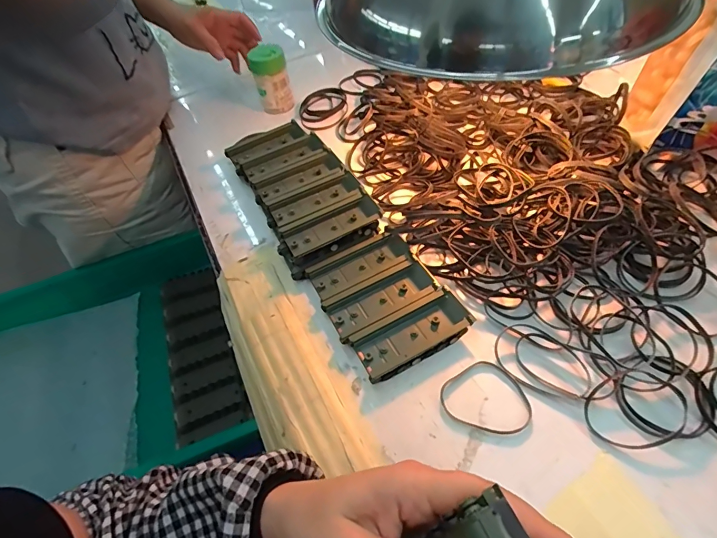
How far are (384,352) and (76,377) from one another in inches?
20.40

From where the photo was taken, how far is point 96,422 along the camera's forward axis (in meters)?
0.563

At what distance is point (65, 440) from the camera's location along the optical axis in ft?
1.812

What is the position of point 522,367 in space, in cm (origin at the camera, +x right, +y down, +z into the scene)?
(13.1, 7.9, 32.7)

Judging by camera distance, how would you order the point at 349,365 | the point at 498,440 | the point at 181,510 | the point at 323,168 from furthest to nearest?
the point at 323,168 > the point at 349,365 > the point at 498,440 > the point at 181,510

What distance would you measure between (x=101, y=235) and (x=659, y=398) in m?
0.698

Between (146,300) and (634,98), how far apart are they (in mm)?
733

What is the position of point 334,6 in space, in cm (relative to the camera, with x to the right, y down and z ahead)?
(-1.9, -21.1, 32.7)

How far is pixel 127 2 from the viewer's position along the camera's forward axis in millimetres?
506

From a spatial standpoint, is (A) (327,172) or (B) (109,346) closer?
(A) (327,172)

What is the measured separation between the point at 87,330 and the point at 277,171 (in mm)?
436

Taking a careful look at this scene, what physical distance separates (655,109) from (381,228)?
0.305 metres

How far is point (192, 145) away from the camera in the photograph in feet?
1.909

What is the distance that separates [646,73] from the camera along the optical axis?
0.419m

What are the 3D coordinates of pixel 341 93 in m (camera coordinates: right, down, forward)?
(-0.025, -0.260, 0.603)

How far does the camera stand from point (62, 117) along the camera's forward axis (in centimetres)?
47.5

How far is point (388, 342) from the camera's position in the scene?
345 millimetres

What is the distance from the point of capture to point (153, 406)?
56.9 centimetres

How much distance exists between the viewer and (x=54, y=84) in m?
0.457

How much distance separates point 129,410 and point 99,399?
0.054 meters

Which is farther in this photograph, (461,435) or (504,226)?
(504,226)

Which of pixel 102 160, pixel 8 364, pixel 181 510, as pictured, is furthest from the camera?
pixel 8 364

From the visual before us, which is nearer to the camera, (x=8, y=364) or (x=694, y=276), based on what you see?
(x=694, y=276)
